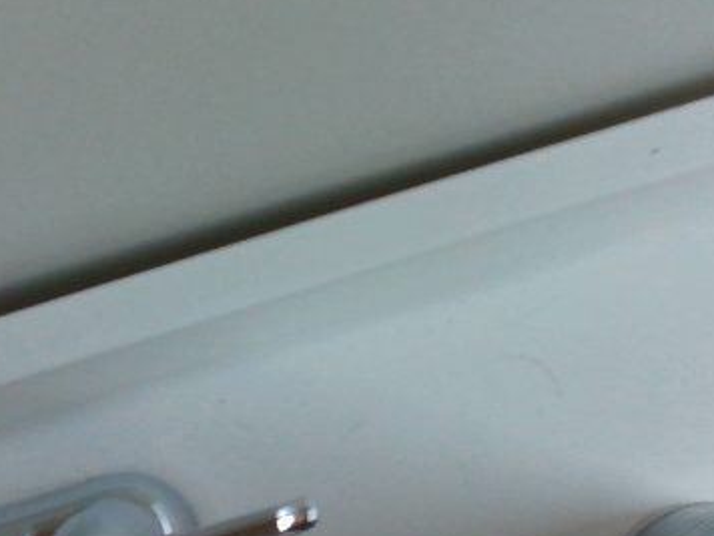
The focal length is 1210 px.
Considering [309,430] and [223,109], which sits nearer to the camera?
[223,109]

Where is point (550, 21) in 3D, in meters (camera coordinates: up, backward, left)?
(0.052, -0.257, -0.041)

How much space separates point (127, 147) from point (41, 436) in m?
0.123

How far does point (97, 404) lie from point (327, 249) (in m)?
0.091

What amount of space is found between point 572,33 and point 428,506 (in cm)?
15.2

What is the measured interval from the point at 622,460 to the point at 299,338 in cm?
10.0

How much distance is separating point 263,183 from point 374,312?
0.068 metres

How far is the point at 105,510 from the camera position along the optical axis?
339 mm

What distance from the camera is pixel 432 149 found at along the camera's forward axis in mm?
308

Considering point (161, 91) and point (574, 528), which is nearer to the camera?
point (161, 91)

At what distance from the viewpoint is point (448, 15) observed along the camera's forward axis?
0.242 metres

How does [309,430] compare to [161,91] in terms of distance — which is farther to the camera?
[309,430]

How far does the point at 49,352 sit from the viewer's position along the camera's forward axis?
0.303 metres

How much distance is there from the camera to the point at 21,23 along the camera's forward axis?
20.4cm

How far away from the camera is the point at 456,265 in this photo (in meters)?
0.348

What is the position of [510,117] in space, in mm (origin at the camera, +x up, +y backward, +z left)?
(38, -302, -38)

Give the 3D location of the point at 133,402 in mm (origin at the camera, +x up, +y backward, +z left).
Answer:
(-39, -351, 64)

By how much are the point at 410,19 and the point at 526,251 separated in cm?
12.6

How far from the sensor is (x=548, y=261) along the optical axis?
1.165ft

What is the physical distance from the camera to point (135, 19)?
212 mm

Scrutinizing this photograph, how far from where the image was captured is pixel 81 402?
34.8 cm
